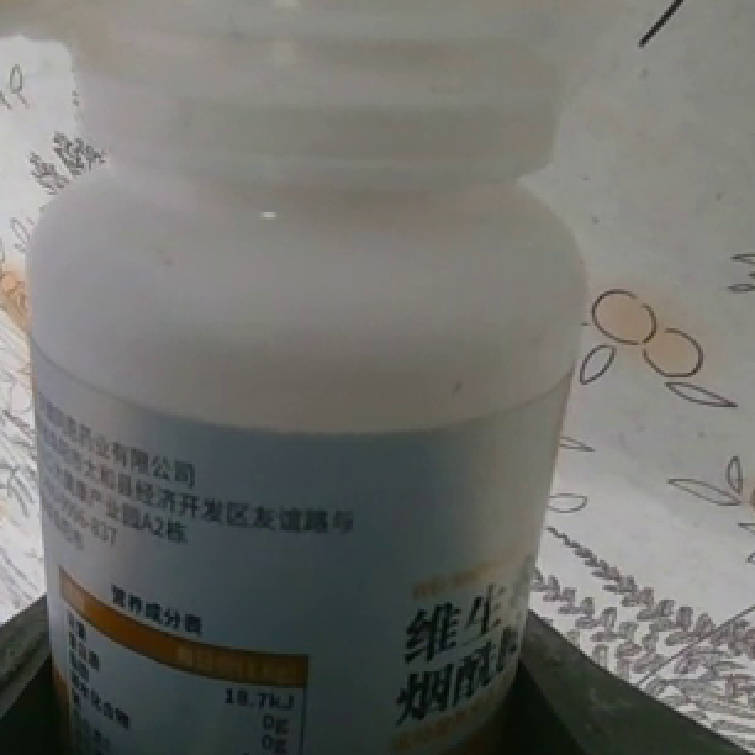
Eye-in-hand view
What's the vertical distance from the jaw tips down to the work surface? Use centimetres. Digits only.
5.0
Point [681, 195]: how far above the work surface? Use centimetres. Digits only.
0.0
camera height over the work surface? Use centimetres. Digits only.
9.9
